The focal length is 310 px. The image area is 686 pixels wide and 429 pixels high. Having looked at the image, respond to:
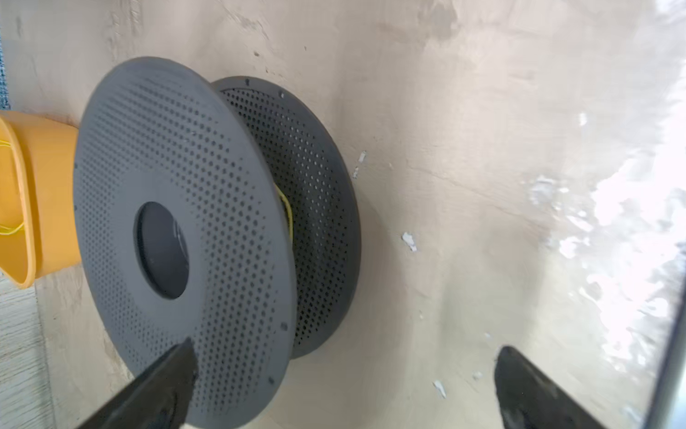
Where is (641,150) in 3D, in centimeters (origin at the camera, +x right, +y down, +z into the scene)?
(11.6, -2.4, 11.8)

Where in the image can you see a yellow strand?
(289, 215)

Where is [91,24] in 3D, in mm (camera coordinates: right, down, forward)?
(-250, -177, 292)

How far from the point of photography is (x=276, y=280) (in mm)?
139

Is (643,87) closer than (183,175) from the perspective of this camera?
Yes

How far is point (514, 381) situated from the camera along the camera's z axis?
93 mm

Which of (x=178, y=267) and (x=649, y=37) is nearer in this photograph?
(x=649, y=37)

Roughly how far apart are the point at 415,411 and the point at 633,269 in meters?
0.134

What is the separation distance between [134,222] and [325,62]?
14.6 cm

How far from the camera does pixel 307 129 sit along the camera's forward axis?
0.620 ft

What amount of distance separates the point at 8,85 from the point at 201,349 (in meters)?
0.522

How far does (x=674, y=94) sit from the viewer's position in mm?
110

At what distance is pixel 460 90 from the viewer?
0.144 meters

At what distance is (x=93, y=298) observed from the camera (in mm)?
232

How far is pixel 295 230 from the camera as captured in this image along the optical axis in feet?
0.688

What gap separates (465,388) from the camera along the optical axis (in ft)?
0.573

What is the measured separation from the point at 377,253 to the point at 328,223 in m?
0.036

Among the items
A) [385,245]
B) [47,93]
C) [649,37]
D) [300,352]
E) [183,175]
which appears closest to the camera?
[649,37]
